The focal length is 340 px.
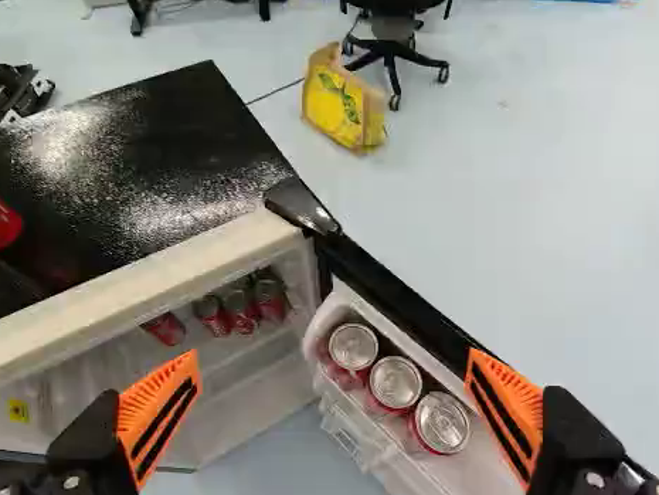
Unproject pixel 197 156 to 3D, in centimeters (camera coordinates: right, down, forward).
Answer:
(-16.4, -11.1, 43.9)

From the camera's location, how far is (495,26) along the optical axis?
240.7 centimetres

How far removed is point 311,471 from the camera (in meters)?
0.882

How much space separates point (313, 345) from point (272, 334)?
1.121ft

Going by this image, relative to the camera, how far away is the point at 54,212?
388 mm

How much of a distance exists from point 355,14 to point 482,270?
7.100 ft

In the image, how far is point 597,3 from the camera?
260.7cm

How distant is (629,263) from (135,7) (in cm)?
323.0

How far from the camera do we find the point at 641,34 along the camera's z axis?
2309mm

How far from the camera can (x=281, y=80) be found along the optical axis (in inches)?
82.65

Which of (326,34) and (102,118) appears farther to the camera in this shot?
(326,34)

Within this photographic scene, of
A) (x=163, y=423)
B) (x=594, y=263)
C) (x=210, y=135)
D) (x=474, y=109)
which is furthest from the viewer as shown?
(x=474, y=109)

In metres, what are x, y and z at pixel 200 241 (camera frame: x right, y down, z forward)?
(-0.134, -0.004, 0.357)

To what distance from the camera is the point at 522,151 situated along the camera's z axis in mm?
1655

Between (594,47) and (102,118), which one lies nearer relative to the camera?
(102,118)

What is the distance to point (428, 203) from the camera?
58.09 inches

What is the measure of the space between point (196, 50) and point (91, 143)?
2.244 metres

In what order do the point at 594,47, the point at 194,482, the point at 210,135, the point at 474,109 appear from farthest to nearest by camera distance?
the point at 594,47 → the point at 474,109 → the point at 194,482 → the point at 210,135

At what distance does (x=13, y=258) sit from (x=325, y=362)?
0.349 meters

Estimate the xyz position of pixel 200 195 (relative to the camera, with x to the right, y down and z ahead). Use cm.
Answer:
(-14.8, -5.8, 39.9)

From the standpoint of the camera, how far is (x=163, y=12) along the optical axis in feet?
8.828

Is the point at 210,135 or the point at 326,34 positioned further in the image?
the point at 326,34

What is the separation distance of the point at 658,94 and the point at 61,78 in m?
3.452
